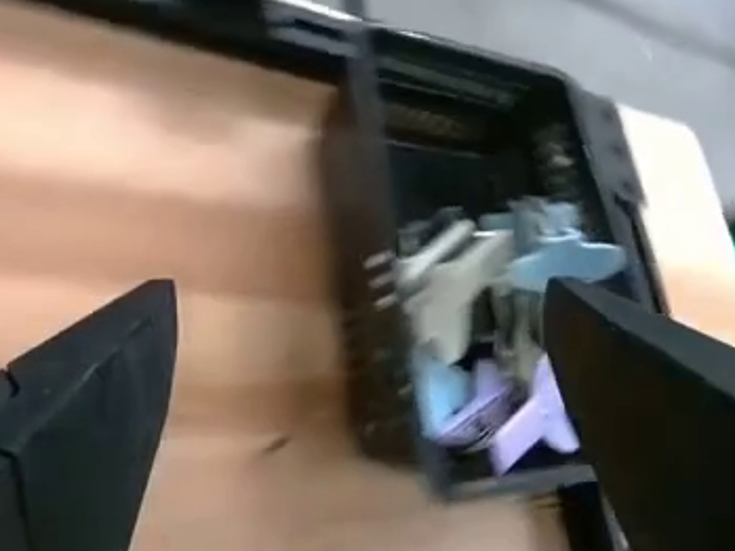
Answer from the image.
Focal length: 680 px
> How much more forward travel do the fingers need to be level with the black tray seen at 371,272? Measure in cm.
10.1 centimetres
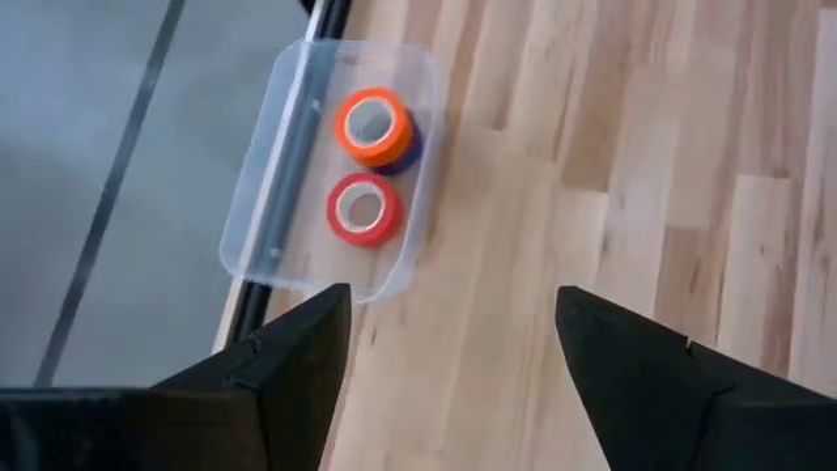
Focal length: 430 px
> How much more forward travel do the fingers need to be level with the orange roll seen at 375,126? Measure in cm.
27.0 centimetres
